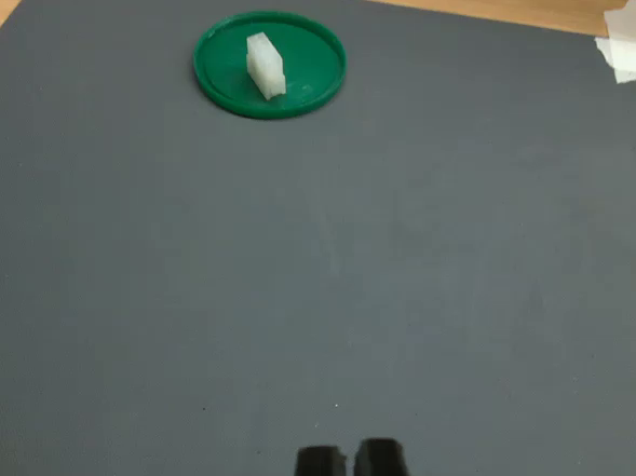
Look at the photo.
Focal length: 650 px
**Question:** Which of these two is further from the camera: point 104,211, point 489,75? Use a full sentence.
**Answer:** From the camera's viewpoint, the farther of point 104,211 and point 489,75 is point 489,75.

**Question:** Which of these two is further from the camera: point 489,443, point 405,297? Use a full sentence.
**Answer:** From the camera's viewpoint, the farther of point 489,443 and point 405,297 is point 405,297.

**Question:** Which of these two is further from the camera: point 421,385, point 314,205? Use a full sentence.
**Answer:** From the camera's viewpoint, the farther of point 421,385 and point 314,205 is point 314,205.

